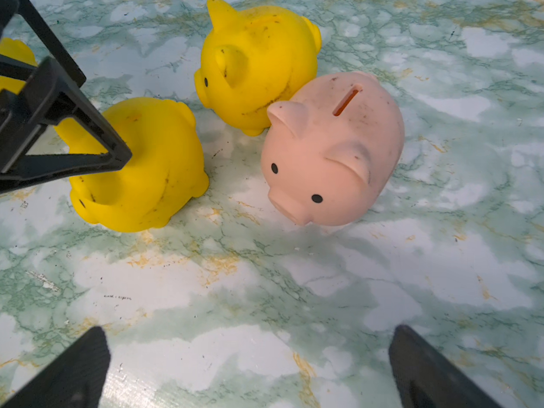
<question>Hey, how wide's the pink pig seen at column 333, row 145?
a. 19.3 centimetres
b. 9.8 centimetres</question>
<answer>b.</answer>
